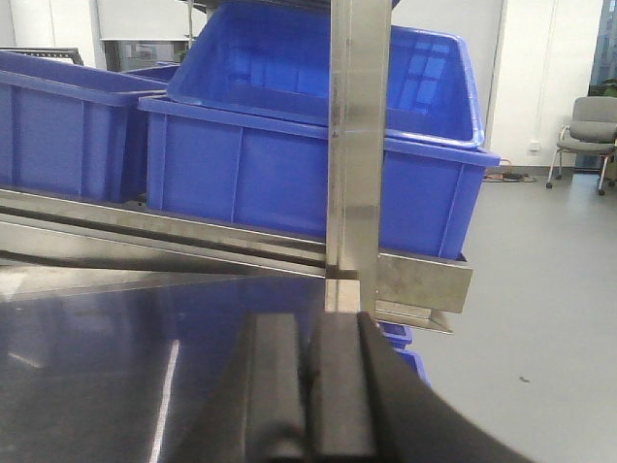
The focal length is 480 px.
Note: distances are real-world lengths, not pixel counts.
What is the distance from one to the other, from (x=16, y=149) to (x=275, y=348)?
69.4 centimetres

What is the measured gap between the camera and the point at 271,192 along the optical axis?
2.152 ft

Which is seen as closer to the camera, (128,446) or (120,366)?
(128,446)

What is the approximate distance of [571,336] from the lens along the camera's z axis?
6.787 feet

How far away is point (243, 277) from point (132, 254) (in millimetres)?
153

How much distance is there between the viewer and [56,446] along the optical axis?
1.029 feet

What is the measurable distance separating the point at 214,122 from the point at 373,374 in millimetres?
582

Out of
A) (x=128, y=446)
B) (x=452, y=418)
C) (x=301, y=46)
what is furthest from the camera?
(x=301, y=46)

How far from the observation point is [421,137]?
61.9 cm

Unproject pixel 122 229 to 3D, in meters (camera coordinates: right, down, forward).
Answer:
(-0.250, -0.003, 0.650)

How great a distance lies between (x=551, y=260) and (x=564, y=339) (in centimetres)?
94.2

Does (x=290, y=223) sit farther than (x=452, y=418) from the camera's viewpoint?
Yes

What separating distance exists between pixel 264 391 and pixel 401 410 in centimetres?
2.4

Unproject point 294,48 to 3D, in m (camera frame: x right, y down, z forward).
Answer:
(-0.026, -0.342, 0.889)

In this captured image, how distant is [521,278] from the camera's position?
2.62 metres

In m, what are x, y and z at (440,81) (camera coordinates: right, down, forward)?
(0.242, -0.275, 0.875)

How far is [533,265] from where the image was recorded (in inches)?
110.15

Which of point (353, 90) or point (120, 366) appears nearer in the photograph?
point (120, 366)

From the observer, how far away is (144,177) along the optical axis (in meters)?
0.72

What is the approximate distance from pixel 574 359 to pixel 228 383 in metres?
2.15

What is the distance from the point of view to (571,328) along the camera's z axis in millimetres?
2130

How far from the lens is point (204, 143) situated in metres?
0.64

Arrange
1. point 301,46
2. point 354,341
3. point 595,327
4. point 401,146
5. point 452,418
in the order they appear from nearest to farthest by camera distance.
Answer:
point 452,418, point 354,341, point 401,146, point 301,46, point 595,327
